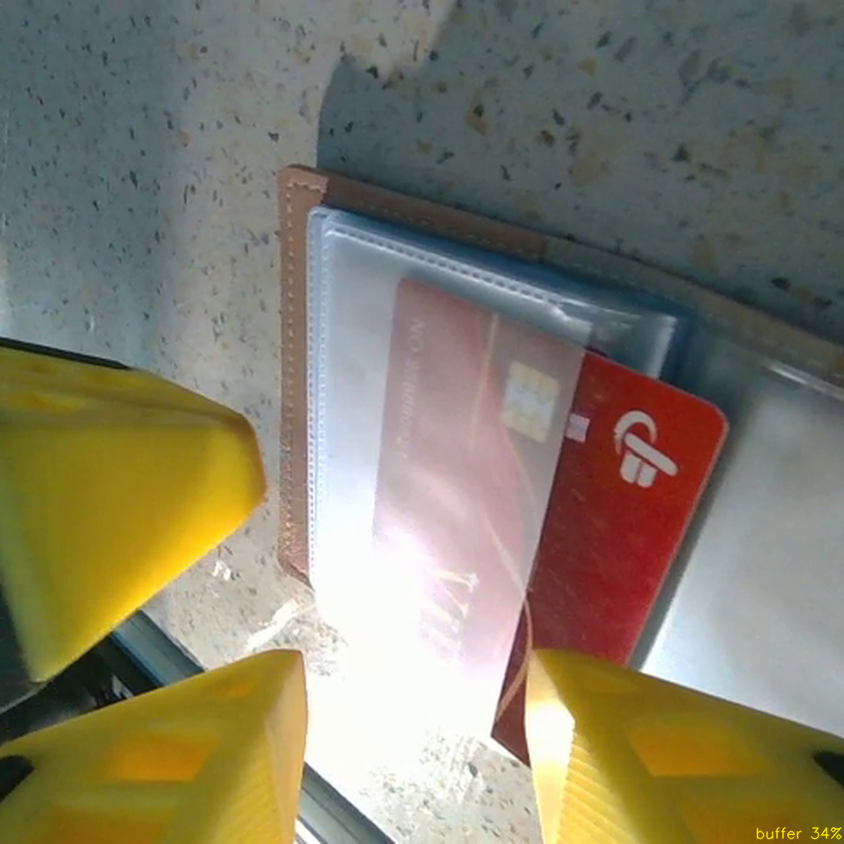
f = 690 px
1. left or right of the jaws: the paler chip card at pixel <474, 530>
Right, as far as I can tell.
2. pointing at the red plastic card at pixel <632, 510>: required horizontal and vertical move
The offset is 30 mm to the right and 19 mm up.
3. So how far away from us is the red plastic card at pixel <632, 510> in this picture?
Roughly 97 mm from the viewpoint.
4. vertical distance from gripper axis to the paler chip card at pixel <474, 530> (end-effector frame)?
Moving 5 mm up aligns it.
